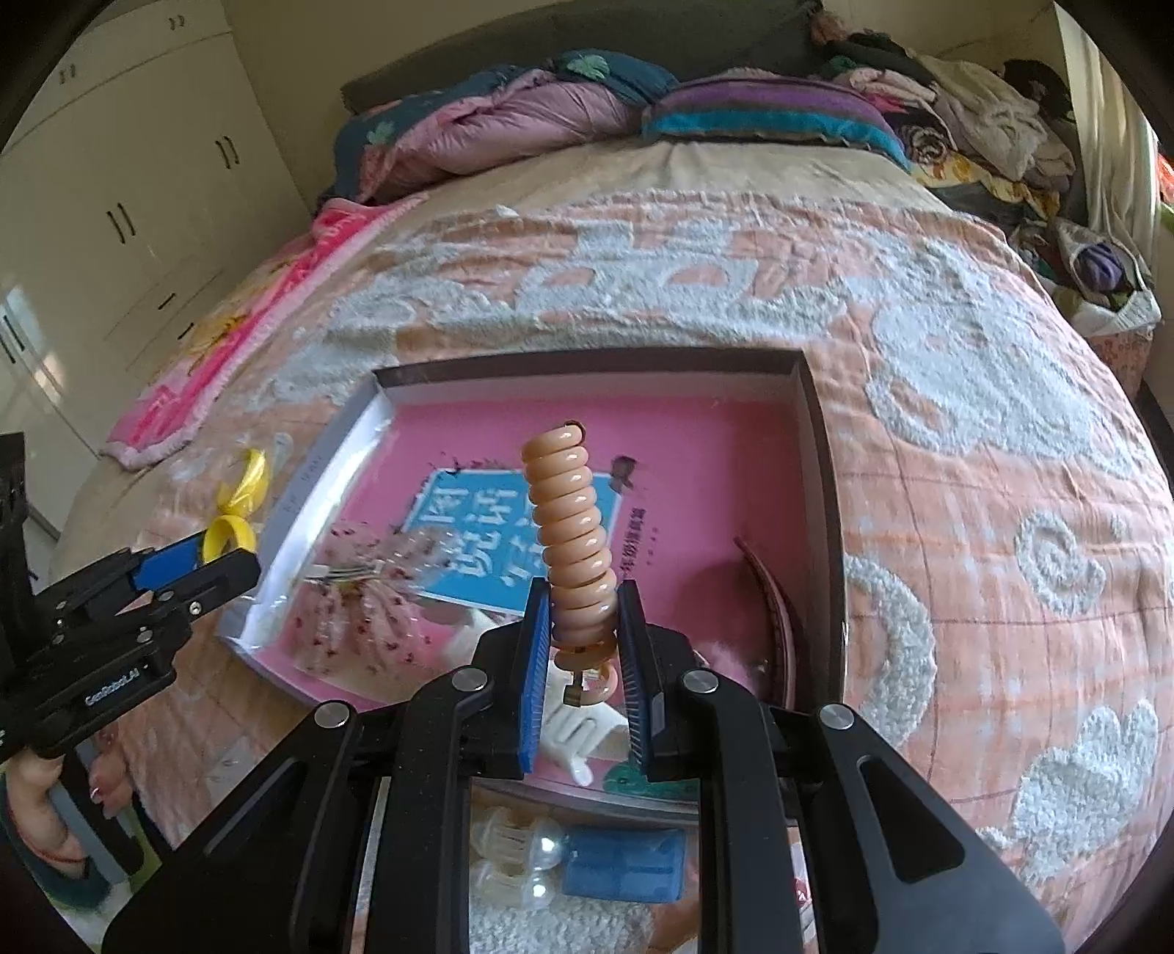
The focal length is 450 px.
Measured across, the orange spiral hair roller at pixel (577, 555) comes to 16 mm.
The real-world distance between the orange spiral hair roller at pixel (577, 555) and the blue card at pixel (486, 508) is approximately 143 mm.
